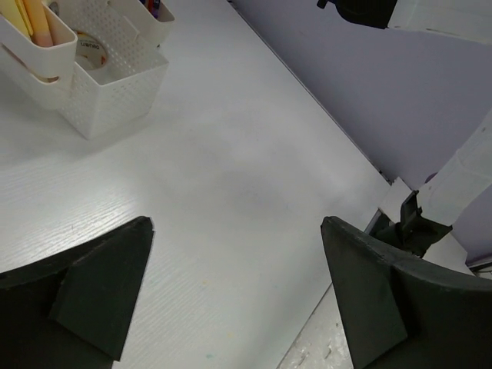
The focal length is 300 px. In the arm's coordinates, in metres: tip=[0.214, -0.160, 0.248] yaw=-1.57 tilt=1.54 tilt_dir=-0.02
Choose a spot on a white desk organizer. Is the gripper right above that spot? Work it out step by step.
White desk organizer: pixel (103, 104)
Where the gripper would land: (130, 322)
Gap right in the picture: about -0.098 m
Gap up in the picture: about 0.220 m
Picture right, in the arm's axes = (cos(yaw), sin(yaw)) = (cos(-1.57), sin(-1.57)) = (0.001, -1.000)
Picture up, in the arm's axes = (-sin(yaw), cos(yaw)) = (1.000, 0.001)
Move = gap right * picture right + gap up * picture up = -0.098 * (0.001, -1.000) + 0.220 * (1.000, 0.001) = (0.220, 0.098) m
Goal = tip + move = (0.214, -0.160) + (0.220, 0.098) = (0.434, -0.062) m
Distance to move = sqrt(0.220^2 + 0.098^2) = 0.241 m
Lined up (within 0.02 m)? 0.241 >= 0.02, so no
